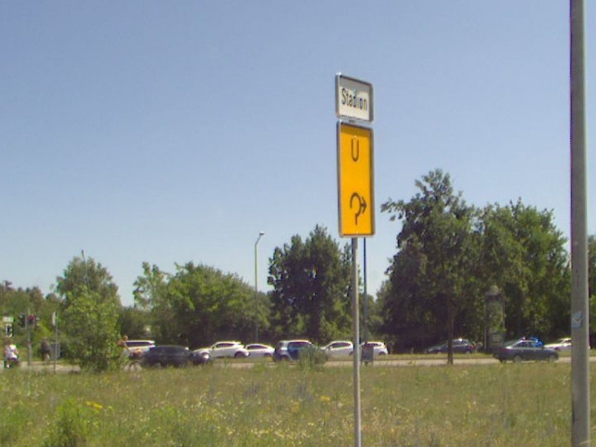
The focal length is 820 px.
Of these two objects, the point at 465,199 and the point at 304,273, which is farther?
the point at 304,273

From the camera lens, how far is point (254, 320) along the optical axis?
74.9 m

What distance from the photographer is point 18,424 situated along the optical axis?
1055 centimetres

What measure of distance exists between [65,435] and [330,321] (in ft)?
226

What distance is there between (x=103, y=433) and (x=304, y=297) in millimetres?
58551

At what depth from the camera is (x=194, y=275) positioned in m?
67.5

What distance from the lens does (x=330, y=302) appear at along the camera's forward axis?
7213cm

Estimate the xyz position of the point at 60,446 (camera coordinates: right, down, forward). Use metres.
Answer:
(-2.91, 2.60, 9.72)

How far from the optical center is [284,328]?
71043 millimetres

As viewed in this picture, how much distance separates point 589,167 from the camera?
654 centimetres

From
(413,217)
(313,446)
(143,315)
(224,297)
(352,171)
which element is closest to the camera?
(352,171)

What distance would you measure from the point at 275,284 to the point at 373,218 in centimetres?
6357

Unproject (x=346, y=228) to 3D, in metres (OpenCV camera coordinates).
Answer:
(0.40, 0.04, 6.90)

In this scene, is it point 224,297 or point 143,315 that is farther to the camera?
point 143,315

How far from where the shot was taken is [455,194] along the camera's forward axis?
46479 mm

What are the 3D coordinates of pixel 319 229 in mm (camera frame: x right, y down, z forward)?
(1867, 608, 70241)

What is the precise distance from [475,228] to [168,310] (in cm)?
3635

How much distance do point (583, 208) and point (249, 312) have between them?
6743 cm

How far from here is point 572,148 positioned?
651 centimetres

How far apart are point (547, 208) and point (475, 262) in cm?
3383

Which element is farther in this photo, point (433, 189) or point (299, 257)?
point (299, 257)

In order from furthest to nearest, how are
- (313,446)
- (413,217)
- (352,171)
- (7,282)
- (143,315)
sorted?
(143,315) → (7,282) → (413,217) → (313,446) → (352,171)

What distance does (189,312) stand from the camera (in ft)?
224
